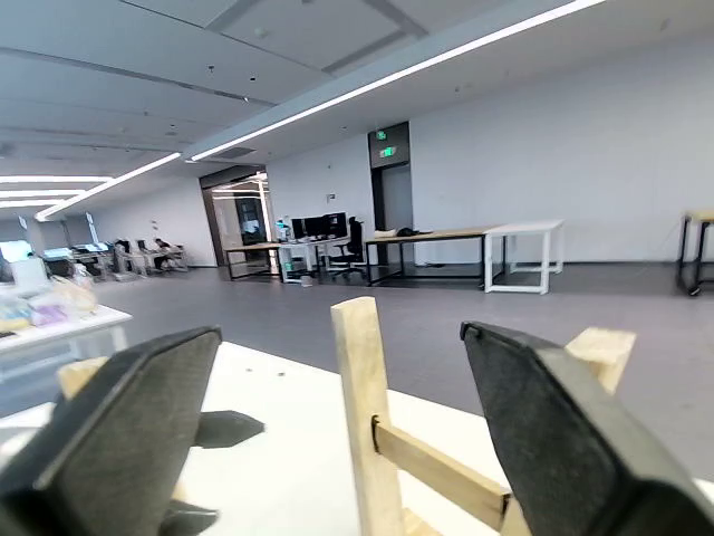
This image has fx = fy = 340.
How much more depth does the leg at (364, 424) have than pixel (542, 457)? 153mm
If you measured straight from pixel (542, 457) to the leg at (364, 424) with a ruler, what would you get? 165mm
distance from camera to pixel (561, 472)? 59mm
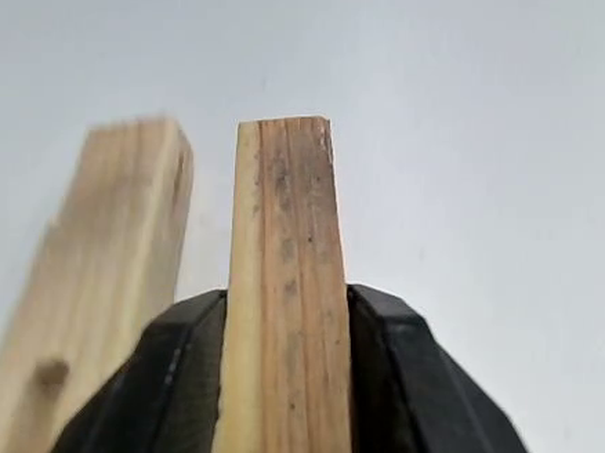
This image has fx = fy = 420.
How much more depth does the thin pale wooden crossbar at (283, 198) have than pixel (351, 354)? 28mm
If you measured straight from the thin pale wooden crossbar at (283, 198) to pixel (333, 192) with a ruler, what would you get? 13mm
distance from camera to pixel (323, 174)? 118mm
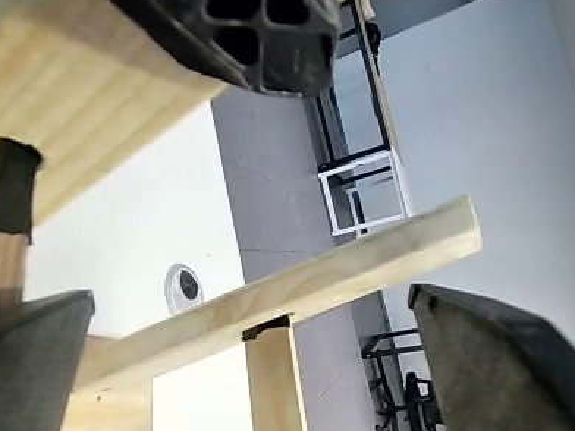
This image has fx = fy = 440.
How much more depth does pixel (263, 332) have than pixel (100, 31)? 119mm
If you measured straight from pixel (100, 31) to pixel (263, 332) with a ruler, what would you get? 146mm
distance from camera to pixel (170, 271)? 372mm
